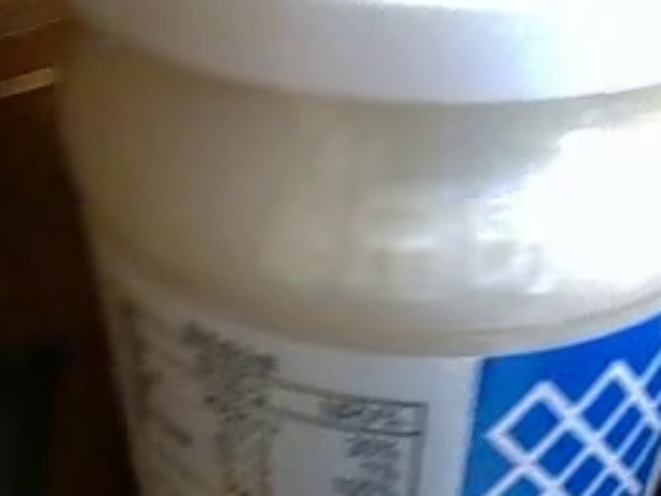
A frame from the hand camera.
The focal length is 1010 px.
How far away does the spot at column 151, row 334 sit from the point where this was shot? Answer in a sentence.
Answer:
In this image, the depth of the spot at column 151, row 334 is roughly 0.075 metres.
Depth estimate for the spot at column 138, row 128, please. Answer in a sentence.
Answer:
From where the picture was taken, the spot at column 138, row 128 is about 0.067 metres away.
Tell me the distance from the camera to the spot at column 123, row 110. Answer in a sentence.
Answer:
Along the camera's viewing axis, the spot at column 123, row 110 is 0.068 metres out.
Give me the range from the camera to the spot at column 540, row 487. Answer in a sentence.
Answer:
From the lens, the spot at column 540, row 487 is about 0.076 metres away.
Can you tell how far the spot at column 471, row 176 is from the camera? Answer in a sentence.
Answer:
From the look of it, the spot at column 471, row 176 is 0.062 metres from the camera.
